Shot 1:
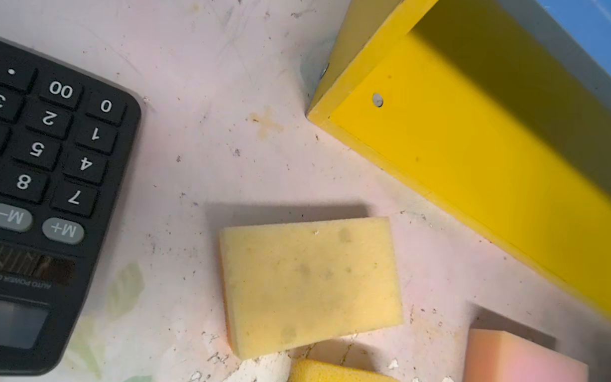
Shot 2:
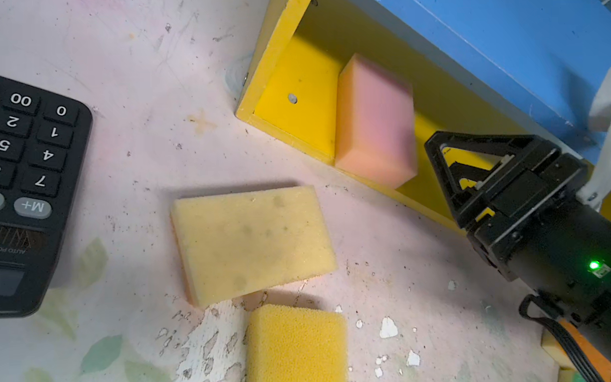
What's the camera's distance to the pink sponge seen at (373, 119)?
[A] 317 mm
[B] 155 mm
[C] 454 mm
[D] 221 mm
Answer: [A]
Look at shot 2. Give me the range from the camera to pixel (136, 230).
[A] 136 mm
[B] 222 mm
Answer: [B]
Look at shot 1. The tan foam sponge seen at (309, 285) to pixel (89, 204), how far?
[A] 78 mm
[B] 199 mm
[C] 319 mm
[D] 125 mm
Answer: [D]
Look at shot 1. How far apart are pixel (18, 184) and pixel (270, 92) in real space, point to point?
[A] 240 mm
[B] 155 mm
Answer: [B]
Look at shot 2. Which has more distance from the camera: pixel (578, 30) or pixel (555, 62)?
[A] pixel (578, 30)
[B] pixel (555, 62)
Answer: [A]
